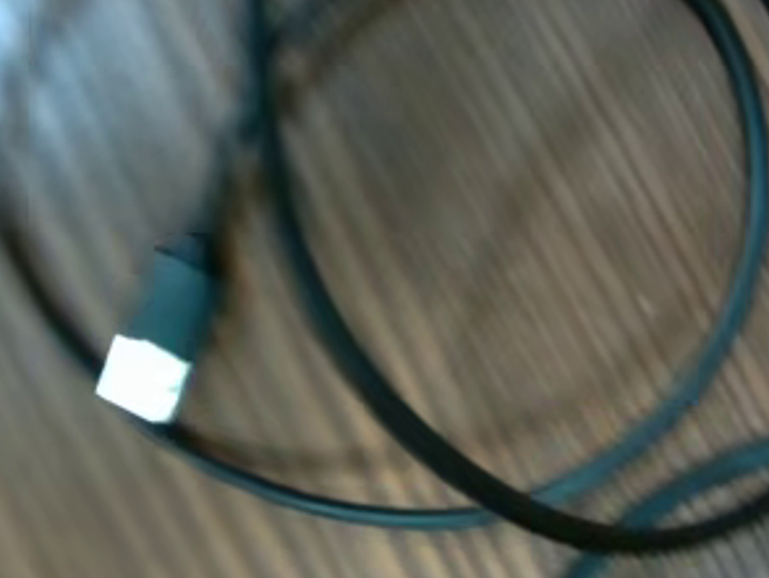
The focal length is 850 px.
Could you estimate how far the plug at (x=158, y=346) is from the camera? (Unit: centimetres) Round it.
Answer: Maybe 16 cm.
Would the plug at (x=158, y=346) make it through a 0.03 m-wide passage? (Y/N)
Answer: Y.
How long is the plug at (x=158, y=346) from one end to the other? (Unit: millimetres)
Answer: I'd guess 36 mm.
